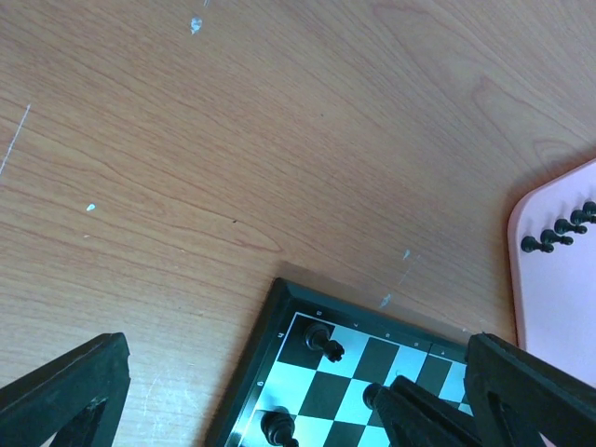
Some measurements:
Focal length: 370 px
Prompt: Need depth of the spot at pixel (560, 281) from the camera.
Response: roughly 37.3cm

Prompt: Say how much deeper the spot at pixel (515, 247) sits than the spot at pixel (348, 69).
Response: roughly 8.7cm

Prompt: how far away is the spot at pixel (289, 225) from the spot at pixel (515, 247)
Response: roughly 21.7cm

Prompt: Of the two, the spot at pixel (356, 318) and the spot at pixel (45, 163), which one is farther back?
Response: the spot at pixel (356, 318)

